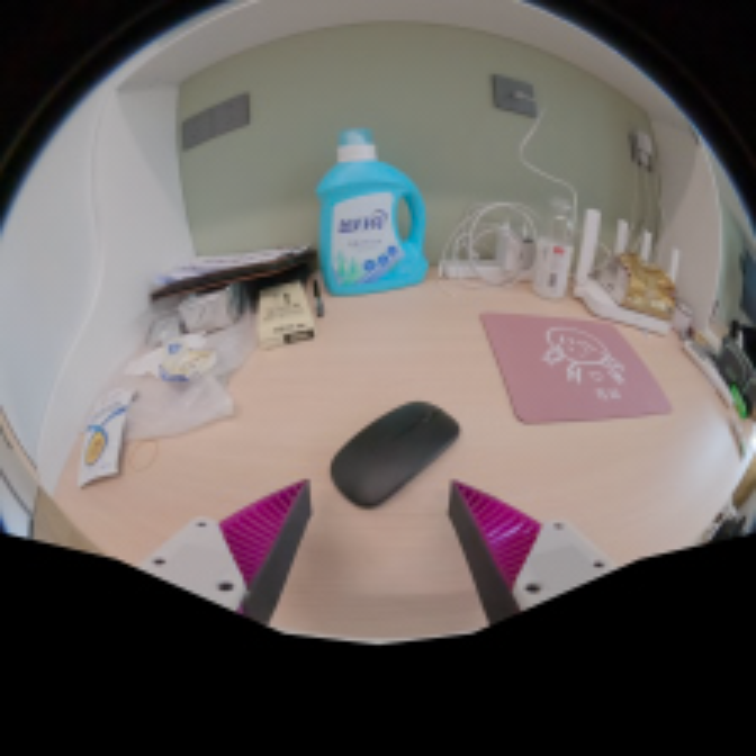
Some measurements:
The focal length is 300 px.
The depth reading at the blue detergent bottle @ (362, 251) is 0.42 metres.
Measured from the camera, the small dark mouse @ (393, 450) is 0.21 metres away.
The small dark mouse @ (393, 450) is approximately 0.05 metres in width.
